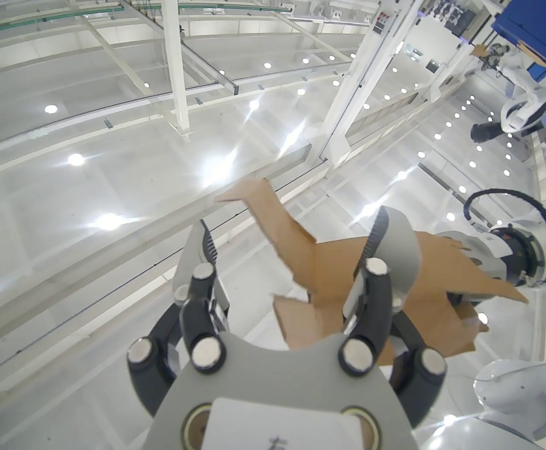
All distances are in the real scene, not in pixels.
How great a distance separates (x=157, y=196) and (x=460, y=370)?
6066 mm

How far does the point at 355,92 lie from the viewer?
4.41 meters

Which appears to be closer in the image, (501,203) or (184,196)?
(184,196)

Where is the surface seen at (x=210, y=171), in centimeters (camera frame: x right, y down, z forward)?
(-147.7, -95.3, 429.8)

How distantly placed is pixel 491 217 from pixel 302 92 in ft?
18.39

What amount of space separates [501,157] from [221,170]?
7.68m

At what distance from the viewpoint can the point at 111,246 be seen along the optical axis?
3501 millimetres

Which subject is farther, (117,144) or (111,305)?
(117,144)

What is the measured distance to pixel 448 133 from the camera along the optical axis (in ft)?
20.13

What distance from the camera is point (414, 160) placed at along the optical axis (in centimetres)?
566.2

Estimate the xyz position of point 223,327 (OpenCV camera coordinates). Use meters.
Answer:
(-0.021, 0.041, 0.074)

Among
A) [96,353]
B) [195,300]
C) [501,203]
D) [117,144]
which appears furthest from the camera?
[501,203]

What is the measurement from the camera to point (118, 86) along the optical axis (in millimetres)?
4048

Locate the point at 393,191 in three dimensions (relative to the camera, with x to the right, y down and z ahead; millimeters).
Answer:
(2842, -623, 5156)

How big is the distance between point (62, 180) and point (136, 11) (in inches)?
139.79

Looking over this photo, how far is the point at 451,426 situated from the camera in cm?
276.6

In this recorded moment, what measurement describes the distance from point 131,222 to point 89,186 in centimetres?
100.7

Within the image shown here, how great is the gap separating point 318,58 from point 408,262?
753.4cm

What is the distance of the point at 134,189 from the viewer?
3.73 m

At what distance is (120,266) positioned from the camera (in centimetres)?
354.1

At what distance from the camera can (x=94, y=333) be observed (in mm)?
3109

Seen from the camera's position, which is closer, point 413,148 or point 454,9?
point 454,9

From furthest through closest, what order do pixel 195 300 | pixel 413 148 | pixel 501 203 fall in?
pixel 413 148, pixel 501 203, pixel 195 300
